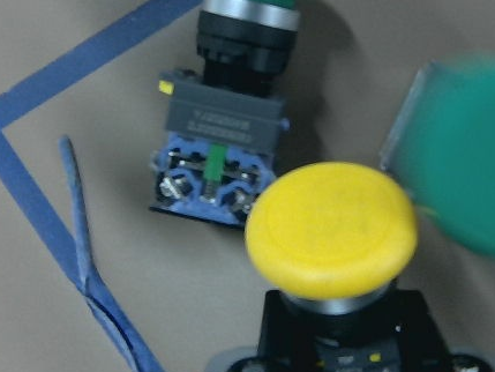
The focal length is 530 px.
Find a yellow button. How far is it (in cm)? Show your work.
Location: (332, 230)
Endpoints: (245, 236), (416, 224)
Size in the image = sqrt((416 - 245)^2 + (236 - 224)^2) = 171 px
Physical size ≈ 4.2 cm
Distance from the camera = focal length * physical size / size in the image = 530 * 4.2 / 171 = 13.0 cm
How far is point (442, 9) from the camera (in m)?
0.179
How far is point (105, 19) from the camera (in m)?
0.179
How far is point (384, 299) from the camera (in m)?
0.133
